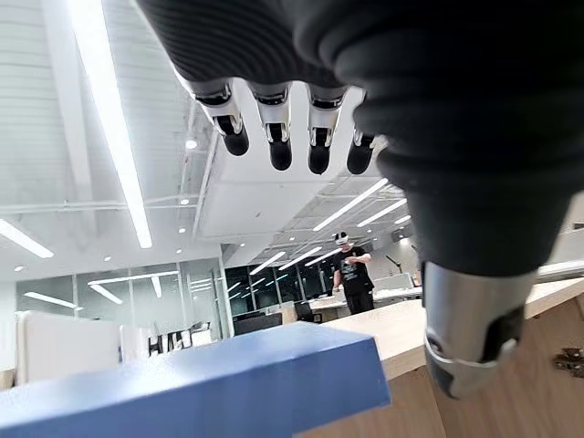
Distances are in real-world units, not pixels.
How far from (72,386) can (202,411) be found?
0.089 m

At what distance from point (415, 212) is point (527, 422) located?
69.9 centimetres

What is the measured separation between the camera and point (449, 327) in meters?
0.071

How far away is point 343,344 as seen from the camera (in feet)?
0.566

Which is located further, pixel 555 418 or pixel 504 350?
pixel 555 418

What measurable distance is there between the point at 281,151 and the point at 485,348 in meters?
0.161

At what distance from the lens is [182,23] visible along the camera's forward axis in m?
0.064

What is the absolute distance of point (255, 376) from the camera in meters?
0.155

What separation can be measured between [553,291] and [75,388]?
543 mm

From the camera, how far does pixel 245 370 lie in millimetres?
155

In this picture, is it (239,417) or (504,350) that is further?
(239,417)

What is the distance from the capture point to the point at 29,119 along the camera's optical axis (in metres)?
2.038

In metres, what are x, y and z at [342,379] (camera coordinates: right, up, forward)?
(0.026, -0.084, 0.166)

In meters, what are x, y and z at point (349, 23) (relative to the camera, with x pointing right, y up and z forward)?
(0.009, 0.038, 0.052)

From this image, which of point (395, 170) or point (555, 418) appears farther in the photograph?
point (555, 418)

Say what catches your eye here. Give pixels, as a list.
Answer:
- blue cover (210,382)

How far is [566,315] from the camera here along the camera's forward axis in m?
0.468

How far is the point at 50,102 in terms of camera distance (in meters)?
1.953
